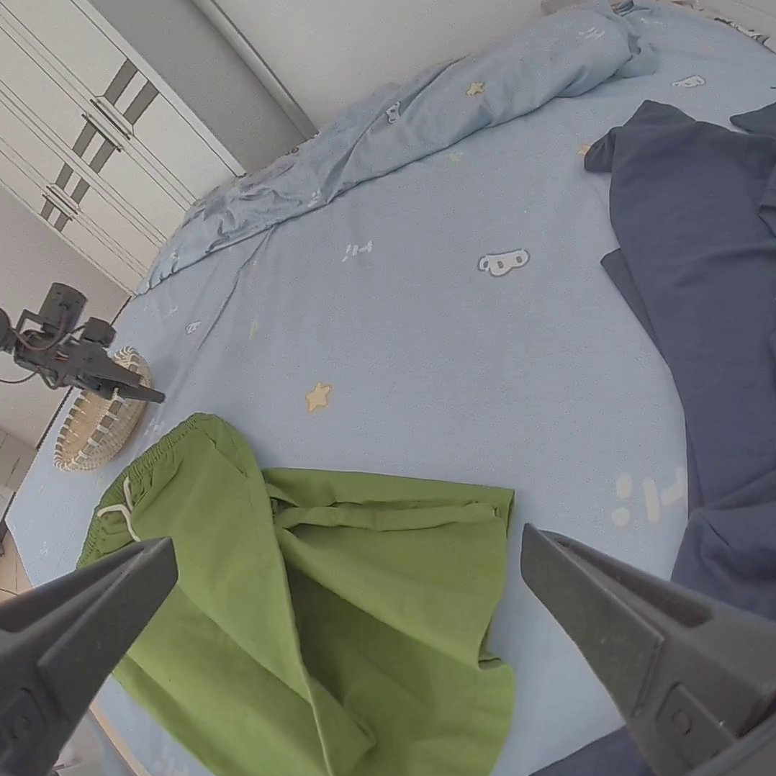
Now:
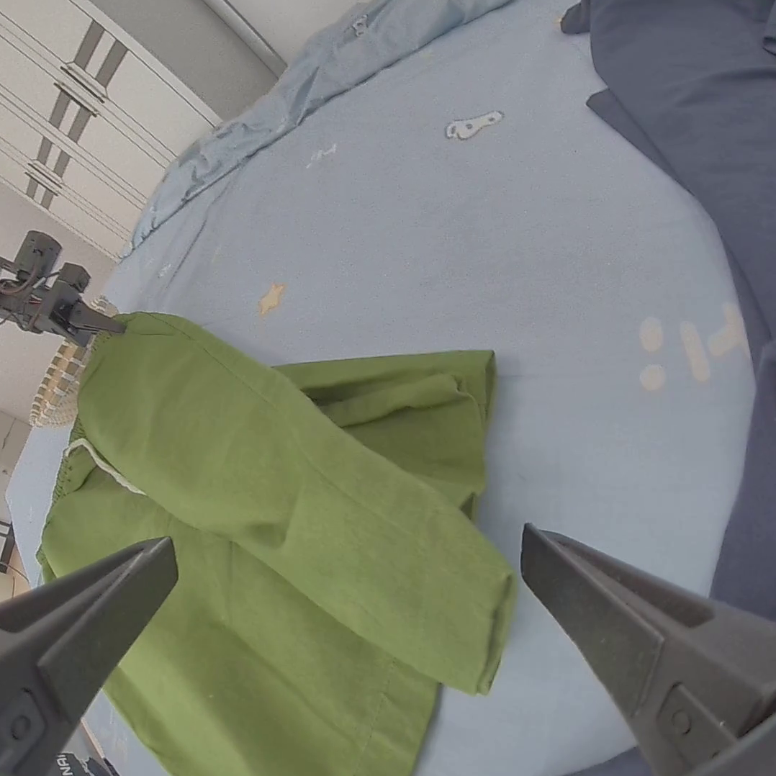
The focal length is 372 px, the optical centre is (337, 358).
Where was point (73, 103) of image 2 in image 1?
[98, 135]
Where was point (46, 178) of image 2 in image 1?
[62, 203]
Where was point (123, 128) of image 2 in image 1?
[146, 166]
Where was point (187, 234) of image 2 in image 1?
[216, 294]
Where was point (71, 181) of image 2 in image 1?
[88, 208]
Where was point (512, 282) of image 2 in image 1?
[529, 428]
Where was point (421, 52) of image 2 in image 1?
[450, 152]
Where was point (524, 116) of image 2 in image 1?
[547, 263]
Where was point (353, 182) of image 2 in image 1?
[392, 293]
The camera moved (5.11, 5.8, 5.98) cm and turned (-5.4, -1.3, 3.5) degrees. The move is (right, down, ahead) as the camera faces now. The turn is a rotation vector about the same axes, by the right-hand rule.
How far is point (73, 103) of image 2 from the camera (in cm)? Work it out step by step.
Same point in image 1: (98, 135)
Lens distortion: too large to triangulate
Depth by eye ≈ 120.6 cm
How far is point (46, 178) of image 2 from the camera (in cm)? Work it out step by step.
Same point in image 1: (62, 203)
Lens distortion: too large to triangulate
Depth by eye ≈ 166.2 cm
